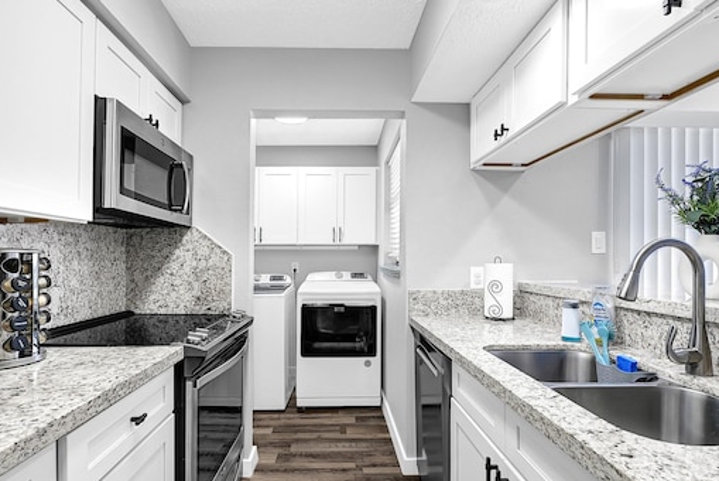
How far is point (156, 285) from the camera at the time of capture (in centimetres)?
245

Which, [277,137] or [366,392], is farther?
[277,137]

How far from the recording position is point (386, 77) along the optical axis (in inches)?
101

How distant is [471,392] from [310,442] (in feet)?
5.70

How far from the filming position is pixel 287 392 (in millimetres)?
3803

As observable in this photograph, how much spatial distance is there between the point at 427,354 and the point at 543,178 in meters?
1.21

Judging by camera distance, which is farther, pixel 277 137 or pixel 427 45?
pixel 277 137

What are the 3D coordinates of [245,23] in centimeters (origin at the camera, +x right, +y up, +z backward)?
(-57, 106, -231)

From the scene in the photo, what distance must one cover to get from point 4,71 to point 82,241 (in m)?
1.08

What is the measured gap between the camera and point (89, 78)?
152 cm

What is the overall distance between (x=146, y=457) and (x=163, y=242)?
1402mm

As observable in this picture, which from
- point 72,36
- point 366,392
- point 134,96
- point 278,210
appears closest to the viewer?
point 72,36

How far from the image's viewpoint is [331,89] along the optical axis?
255 centimetres

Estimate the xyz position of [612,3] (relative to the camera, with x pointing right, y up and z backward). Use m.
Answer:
(0.67, 0.63, -1.29)

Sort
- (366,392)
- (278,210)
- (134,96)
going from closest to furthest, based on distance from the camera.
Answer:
(134,96)
(366,392)
(278,210)

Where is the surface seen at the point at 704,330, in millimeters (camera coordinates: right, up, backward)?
(878, -231, -1217)

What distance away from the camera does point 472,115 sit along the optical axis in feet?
8.23

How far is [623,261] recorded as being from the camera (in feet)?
8.58

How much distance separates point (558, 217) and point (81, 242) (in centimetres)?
241

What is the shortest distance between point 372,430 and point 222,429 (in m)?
1.47

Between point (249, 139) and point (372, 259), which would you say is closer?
point (249, 139)

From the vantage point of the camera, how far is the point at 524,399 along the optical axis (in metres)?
1.04

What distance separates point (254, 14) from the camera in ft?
7.34
